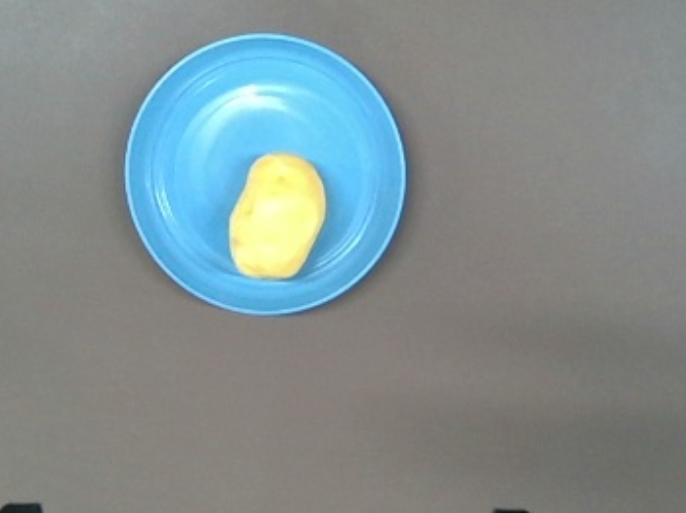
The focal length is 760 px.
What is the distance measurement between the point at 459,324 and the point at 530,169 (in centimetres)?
12.5

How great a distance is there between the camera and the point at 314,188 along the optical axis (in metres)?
0.519

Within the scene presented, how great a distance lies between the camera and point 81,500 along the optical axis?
1.959 feet

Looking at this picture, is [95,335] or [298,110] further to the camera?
[95,335]

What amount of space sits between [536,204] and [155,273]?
11.24 inches

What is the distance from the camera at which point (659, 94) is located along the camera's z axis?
0.543 m

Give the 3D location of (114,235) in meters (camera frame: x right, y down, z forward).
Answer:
(-0.170, -0.015, 0.561)

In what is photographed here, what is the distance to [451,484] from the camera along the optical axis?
0.594 metres

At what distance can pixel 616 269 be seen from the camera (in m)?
0.565

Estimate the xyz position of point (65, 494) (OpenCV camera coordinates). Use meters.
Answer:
(-0.220, 0.189, 0.596)

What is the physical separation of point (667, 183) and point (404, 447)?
277 millimetres

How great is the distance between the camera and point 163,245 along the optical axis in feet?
1.792

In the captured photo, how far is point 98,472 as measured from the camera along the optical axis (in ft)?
1.946

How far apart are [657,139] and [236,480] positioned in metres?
0.407

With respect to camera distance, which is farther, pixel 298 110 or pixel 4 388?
pixel 4 388

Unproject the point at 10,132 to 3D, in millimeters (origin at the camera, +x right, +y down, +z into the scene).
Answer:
(-244, -91, 548)

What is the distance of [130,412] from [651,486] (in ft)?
1.341

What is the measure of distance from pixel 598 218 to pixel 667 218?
5.0cm

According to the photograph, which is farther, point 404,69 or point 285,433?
point 285,433

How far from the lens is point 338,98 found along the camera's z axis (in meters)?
0.532

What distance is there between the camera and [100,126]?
21.54 inches
